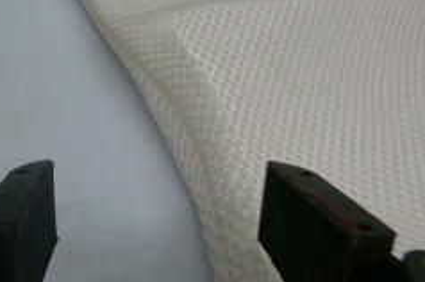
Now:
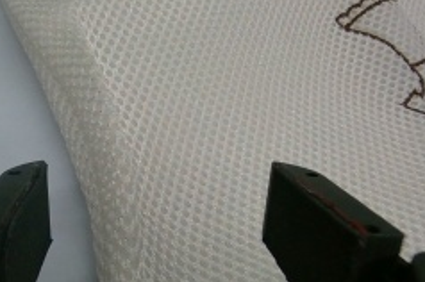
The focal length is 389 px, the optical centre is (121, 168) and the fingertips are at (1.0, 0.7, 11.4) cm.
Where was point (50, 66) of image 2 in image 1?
[150, 71]
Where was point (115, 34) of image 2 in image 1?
[209, 41]
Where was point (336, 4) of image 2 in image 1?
out of view
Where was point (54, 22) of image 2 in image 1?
[152, 31]
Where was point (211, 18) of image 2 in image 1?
[302, 25]
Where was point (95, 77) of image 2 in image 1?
[198, 75]
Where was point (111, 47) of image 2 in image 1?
[207, 52]
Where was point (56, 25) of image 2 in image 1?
[154, 34]
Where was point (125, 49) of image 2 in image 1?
[220, 53]
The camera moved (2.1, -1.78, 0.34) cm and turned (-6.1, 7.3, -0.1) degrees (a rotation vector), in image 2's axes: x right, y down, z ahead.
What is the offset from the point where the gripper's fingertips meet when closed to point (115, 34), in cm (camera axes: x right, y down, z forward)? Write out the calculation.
Same point in image 1: (209, 41)
Lens distortion: small
Without the rotation = (209, 41) rotated by (6.1, -7.3, 0.1) degrees = (161, -3)
Disparity in x = 161 - 115 = 46 px
Pixels from centre = 161 - 121 = 40 px
Depth = (focal length · move right - pixels from centre · move ahead) / disparity = (389 · 2.1 - 40 · 0.34) / 46 = (816.9 - 13.6) / 46 = 803.3 / 46 = 17.5 cm
Right of the camera = (x - centre x) · depth / focal length = (115 - 121) · 17.5 / 389 = -0.3 cm
Down from the camera = (y - centre y) · depth / focal length = (34 - 168) · 17.5 / 389 = -6.0 cm
Offset = (right, down, depth) - fingertips = (-0.3, -6.0, 17.5) - (1.0, 0.7, 11.4) = (-1.3, -6.7, 6.1) cm
If I closed now, would that point be between the fingertips? no
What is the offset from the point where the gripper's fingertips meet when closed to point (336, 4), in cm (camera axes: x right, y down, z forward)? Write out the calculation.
Same point in image 1: out of view, so can't triangulate
Estimated depth ≈ 21.7 cm
Right of the camera = (x - centre x) · depth / focal length = (336 - 121) · 21.7 / 389 = 12.0 cm
Down from the camera = (y - centre y) · depth / focal length = (4 - 168) · 21.7 / 389 = -9.1 cm
Offset = (right, down, depth) - fingertips = (12.0, -9.1, 21.7) - (1.0, 0.7, 11.4) = (11.0, -9.8, 10.3) cm
If I closed now, would that point be between the fingertips? no
